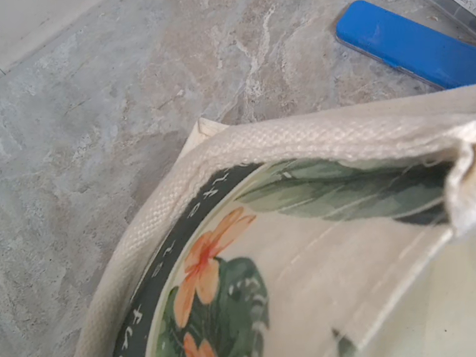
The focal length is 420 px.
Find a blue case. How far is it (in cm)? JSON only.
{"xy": [411, 47], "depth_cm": 43.1}
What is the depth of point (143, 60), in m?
0.484
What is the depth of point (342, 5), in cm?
47.7
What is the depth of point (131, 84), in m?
0.473
